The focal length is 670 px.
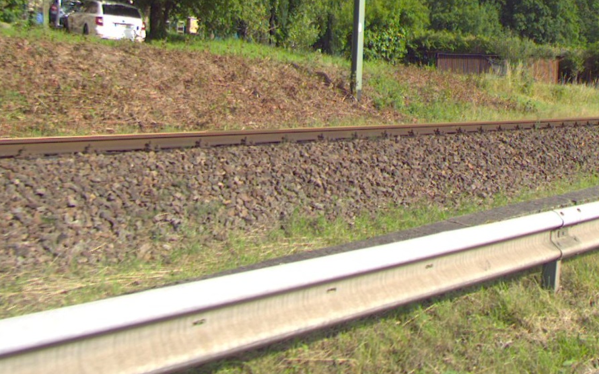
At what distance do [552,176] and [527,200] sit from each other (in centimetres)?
207

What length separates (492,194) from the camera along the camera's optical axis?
7989 mm

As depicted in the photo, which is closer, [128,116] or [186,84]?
[128,116]

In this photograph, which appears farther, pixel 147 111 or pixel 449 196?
pixel 147 111

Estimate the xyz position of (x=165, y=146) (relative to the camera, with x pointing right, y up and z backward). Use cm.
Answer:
(-144, 43, -734)

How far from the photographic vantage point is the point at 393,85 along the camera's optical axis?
18506mm

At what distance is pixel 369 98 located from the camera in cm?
1661

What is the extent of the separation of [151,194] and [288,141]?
2.24 m

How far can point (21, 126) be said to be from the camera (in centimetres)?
1039

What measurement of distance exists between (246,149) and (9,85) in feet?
21.5

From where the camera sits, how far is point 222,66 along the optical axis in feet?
50.4

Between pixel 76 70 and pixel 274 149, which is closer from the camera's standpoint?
pixel 274 149

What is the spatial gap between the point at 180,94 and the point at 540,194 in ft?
25.2

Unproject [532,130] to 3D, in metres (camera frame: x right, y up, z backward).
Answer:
(3.91, 0.90, -10.97)

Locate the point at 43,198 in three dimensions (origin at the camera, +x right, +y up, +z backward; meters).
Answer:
(-1.95, -0.07, -5.28)

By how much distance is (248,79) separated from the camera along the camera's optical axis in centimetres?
1494

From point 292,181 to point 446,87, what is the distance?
1449cm

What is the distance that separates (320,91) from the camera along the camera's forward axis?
15882 mm

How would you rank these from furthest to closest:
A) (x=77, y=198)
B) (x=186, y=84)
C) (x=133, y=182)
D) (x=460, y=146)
(x=186, y=84)
(x=460, y=146)
(x=133, y=182)
(x=77, y=198)

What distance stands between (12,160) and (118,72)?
756 centimetres

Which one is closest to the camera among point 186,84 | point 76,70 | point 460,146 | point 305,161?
point 305,161

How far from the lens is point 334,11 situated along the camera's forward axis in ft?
90.6

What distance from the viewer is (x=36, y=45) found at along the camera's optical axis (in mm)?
13029
